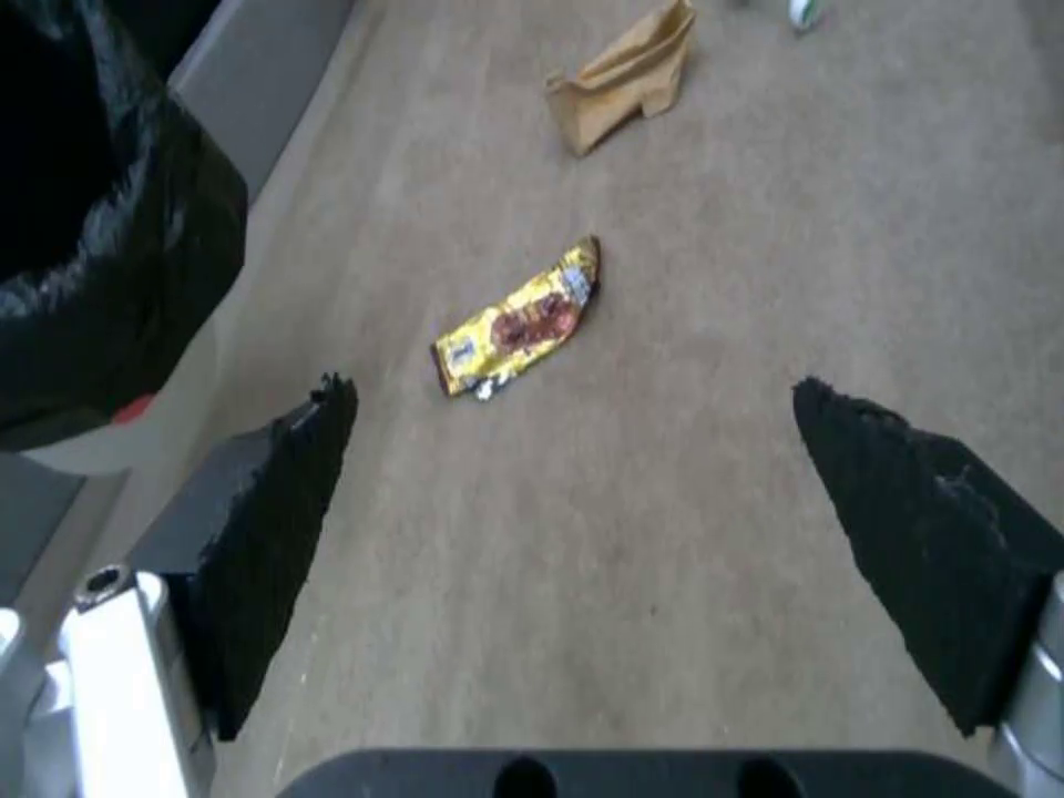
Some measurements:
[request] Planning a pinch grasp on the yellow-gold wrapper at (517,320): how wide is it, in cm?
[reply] ~7.2 centimeters
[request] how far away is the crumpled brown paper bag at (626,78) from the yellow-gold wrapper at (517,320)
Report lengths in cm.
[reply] ~27.2 centimeters
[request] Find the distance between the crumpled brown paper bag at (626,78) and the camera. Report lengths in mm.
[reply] ~650 millimeters
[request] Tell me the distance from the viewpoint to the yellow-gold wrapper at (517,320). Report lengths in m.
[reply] ~0.583 meters
